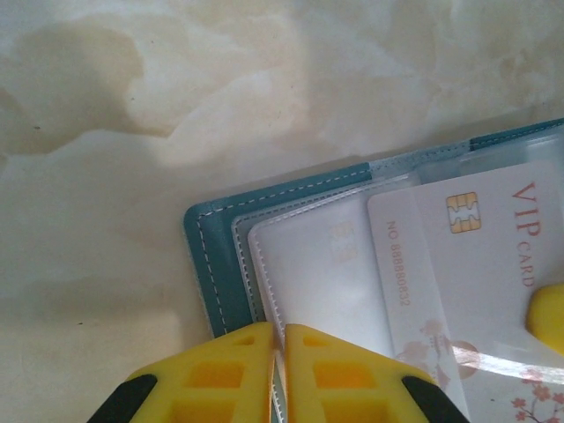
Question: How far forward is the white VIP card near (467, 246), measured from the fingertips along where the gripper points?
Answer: Around 0.9 in.

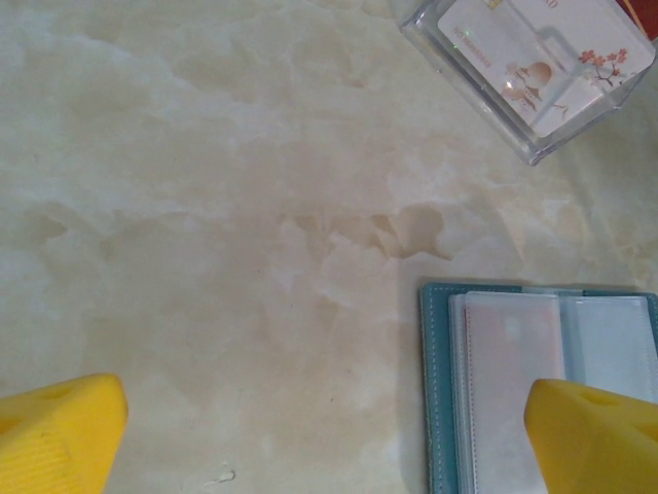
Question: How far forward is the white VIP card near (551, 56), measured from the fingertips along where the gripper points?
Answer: Around 6.1 in.

